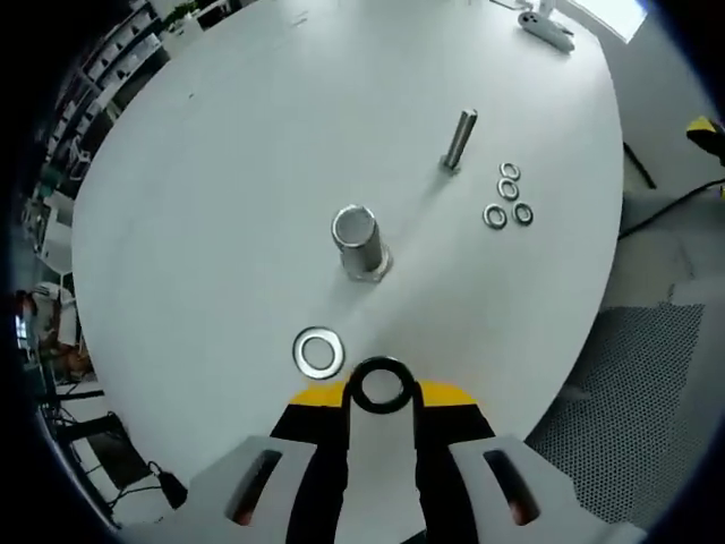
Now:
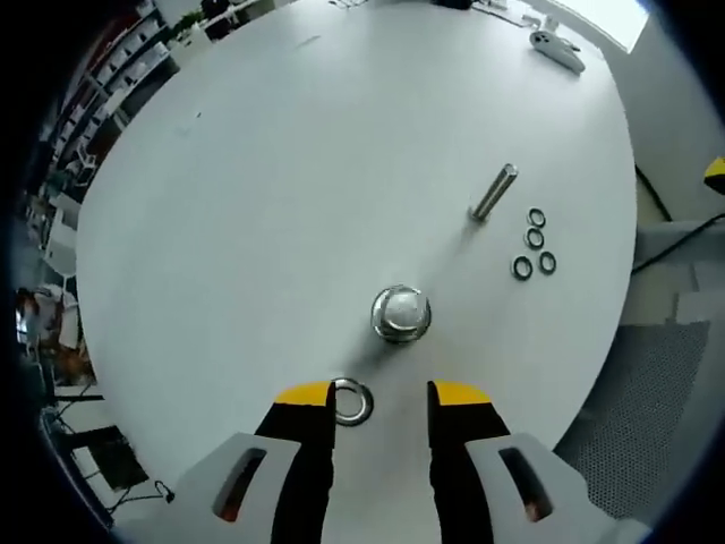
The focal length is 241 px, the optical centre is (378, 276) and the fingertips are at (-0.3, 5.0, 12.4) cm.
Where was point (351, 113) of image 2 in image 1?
[335, 85]
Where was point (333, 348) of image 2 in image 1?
[309, 305]
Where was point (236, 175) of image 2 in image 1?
[224, 149]
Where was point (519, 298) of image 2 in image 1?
[492, 247]
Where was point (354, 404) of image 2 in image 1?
[324, 355]
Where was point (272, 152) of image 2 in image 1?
[259, 125]
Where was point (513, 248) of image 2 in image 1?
[486, 198]
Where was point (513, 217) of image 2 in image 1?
[486, 169]
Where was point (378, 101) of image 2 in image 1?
[361, 73]
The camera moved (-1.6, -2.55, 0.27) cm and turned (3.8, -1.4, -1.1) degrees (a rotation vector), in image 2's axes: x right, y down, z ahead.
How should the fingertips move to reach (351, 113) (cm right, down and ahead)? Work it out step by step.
Same point in image 1: (335, 85)
Lens distortion: too large to triangulate
Estimated depth ≈ 19.8 cm
Right of the camera ≈ -2.6 cm
Down from the camera ≈ -16.1 cm
From the fingertips = (right, down, depth) - fingertips = (-2.6, -16.1, 19.8) - (-0.3, 5.0, 12.4) = (-2.3, -21.1, 7.4) cm
Between the fingers? no
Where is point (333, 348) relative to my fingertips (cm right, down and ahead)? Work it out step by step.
Same point in image 1: (309, 305)
Lens distortion: too large to triangulate
Estimated depth ≈ 15.6 cm
Right of the camera ≈ -3.0 cm
Down from the camera ≈ 4.9 cm
From the fingertips = (right, down, depth) - fingertips = (-3.0, 4.9, 15.6) - (-0.3, 5.0, 12.4) = (-2.7, -0.1, 3.2) cm
Between the fingers? no
